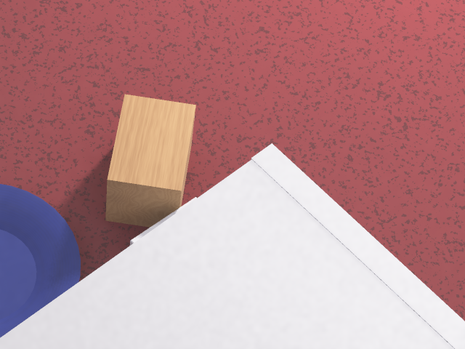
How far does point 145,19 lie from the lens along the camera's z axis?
52.91 inches

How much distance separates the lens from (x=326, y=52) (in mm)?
1341

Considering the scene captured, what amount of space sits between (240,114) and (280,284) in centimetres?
63.4

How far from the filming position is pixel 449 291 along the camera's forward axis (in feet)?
3.983

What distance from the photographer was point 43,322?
0.647 metres

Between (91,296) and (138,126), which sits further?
(138,126)

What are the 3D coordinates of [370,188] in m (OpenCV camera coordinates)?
(0.113, 0.012, 1.263)

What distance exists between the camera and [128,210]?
1207 millimetres

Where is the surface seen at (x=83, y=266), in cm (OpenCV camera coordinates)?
(-11.4, 7.1, 119.7)

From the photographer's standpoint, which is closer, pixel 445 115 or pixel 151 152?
pixel 151 152

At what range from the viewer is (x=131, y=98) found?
122.2cm

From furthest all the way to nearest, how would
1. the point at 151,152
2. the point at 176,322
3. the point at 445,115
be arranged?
1. the point at 445,115
2. the point at 151,152
3. the point at 176,322

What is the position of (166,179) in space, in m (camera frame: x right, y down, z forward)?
(-0.051, 0.004, 1.181)

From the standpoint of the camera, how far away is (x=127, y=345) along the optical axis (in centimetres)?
64.4

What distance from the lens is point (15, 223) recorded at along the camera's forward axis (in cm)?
120.4

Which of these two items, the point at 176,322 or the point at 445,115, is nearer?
the point at 176,322

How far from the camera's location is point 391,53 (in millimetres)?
1347

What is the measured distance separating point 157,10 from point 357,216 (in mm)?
263

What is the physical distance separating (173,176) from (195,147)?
0.302 ft

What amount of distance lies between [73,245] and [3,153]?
0.113m

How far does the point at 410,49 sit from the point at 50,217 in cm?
36.0

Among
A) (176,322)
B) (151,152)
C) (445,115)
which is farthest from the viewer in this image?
(445,115)

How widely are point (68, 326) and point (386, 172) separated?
2.164 feet
